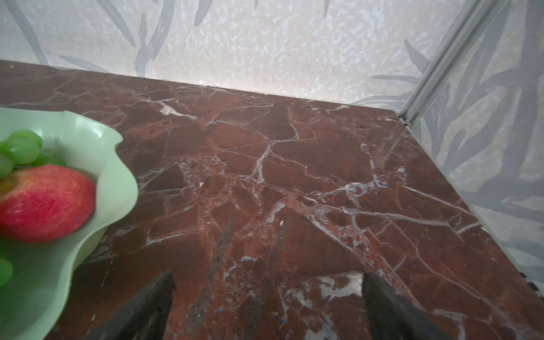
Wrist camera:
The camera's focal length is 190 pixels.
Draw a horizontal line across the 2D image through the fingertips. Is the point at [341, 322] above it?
No.
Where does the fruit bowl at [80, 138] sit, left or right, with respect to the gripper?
Left.
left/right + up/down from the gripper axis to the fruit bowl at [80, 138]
Left by 16.9 cm; up by 3.3 cm.
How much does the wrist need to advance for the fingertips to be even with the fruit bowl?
11.2 cm.
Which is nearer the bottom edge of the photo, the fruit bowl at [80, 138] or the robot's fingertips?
The robot's fingertips.
